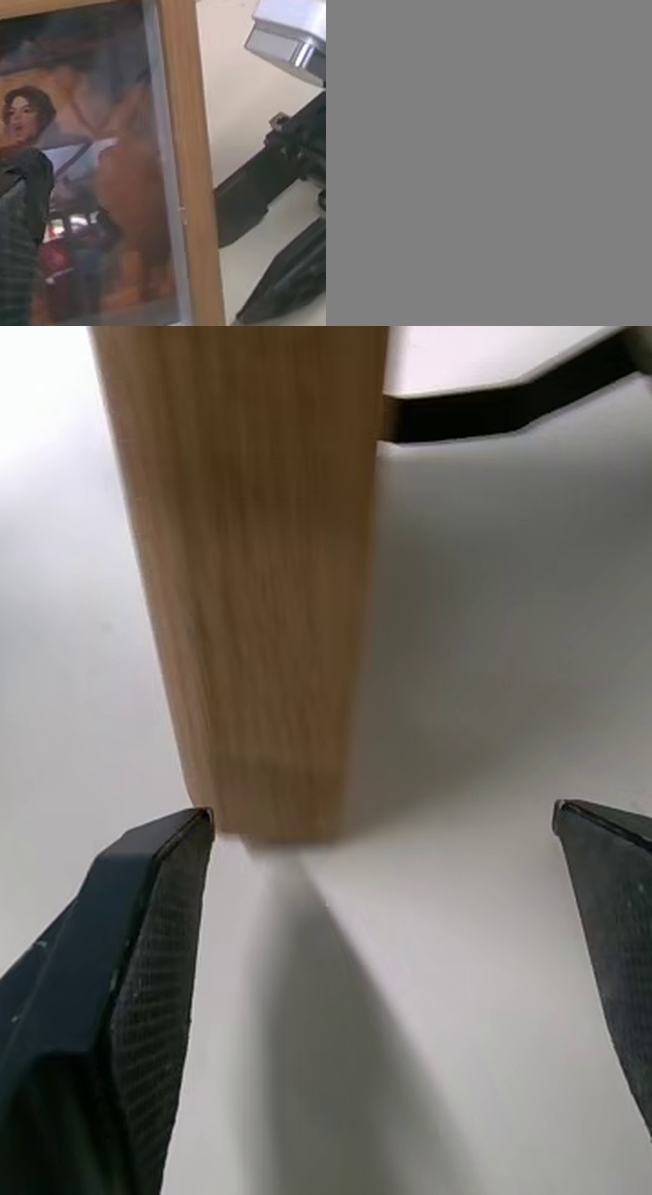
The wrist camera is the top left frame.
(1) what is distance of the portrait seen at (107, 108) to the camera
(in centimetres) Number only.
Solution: 22.0
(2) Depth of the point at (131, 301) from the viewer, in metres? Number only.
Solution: 0.249
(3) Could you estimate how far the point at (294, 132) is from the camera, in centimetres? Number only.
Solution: 29.0
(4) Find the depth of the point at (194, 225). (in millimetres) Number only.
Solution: 241
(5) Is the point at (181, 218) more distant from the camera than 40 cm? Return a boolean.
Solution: false
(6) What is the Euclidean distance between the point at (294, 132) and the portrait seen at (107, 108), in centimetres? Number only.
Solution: 10.3
